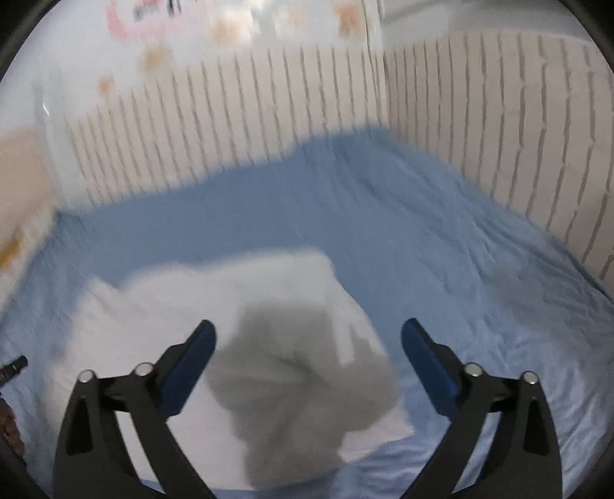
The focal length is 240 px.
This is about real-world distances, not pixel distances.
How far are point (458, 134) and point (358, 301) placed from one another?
2.694 ft

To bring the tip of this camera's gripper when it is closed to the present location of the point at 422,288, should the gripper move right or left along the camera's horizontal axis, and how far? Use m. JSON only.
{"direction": "right", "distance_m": 0.206}

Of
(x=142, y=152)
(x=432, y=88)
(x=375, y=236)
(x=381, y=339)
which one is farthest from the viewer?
(x=142, y=152)

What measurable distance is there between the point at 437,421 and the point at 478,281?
30.2 centimetres

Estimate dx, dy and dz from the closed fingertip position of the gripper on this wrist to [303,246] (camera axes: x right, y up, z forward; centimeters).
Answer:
(-1.3, 5.6, 40.0)

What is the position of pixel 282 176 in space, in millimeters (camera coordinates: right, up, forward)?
(-101, 299, 870)

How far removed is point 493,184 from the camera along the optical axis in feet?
2.084

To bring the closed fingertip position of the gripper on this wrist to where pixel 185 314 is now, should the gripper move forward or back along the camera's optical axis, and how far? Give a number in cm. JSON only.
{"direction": "forward", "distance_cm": 13.9}

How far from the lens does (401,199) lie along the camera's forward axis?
2.121 ft

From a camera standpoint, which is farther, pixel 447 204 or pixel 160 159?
pixel 160 159

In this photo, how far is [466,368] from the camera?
6.6cm

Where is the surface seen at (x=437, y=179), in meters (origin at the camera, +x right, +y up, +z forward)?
(0.435, 0.255, 0.694)

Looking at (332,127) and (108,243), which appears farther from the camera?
(332,127)

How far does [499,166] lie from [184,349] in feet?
3.072

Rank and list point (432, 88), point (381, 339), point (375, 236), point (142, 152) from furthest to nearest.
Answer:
point (142, 152) → point (432, 88) → point (375, 236) → point (381, 339)

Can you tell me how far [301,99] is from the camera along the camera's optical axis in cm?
100.6

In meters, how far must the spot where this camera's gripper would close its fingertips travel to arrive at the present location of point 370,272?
0.337

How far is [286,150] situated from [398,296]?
0.999 m

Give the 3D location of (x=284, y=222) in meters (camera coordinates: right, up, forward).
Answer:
(-0.066, 0.086, 0.619)

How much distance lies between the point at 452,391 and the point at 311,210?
0.619 metres

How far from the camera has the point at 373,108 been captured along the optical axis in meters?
1.100

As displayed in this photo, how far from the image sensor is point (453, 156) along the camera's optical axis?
0.790 m

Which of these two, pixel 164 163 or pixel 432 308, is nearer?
pixel 432 308

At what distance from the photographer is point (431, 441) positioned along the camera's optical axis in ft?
0.587

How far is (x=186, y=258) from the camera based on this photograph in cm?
53.8

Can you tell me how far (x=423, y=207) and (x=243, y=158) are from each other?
892mm

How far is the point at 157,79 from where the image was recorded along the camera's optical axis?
2.424 feet
